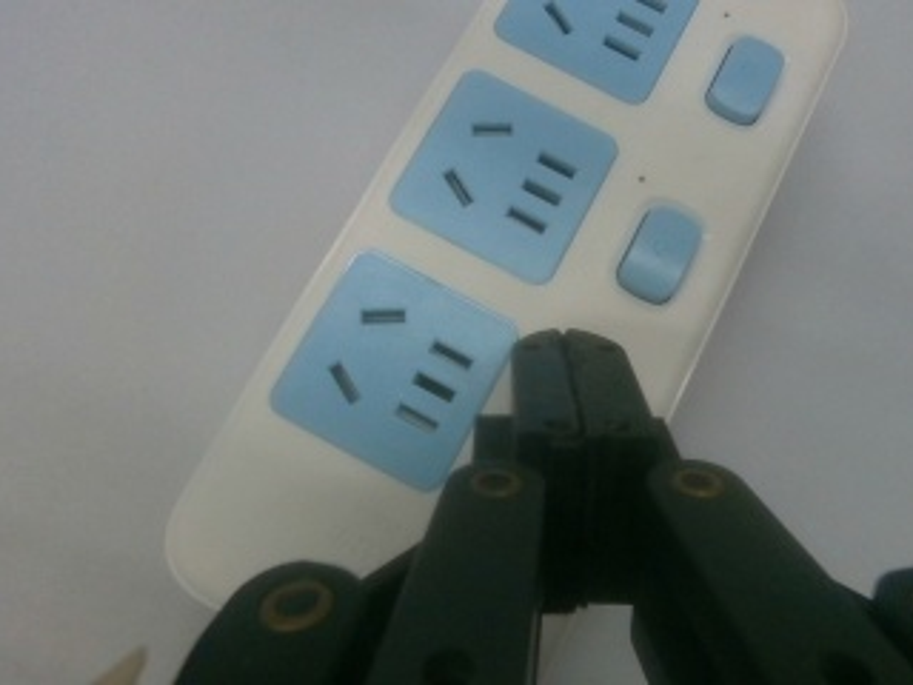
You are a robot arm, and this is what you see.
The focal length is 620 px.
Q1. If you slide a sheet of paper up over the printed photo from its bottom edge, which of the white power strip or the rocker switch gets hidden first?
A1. the white power strip

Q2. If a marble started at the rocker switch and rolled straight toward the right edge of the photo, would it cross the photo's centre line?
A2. no

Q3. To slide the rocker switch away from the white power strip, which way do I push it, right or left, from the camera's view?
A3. right

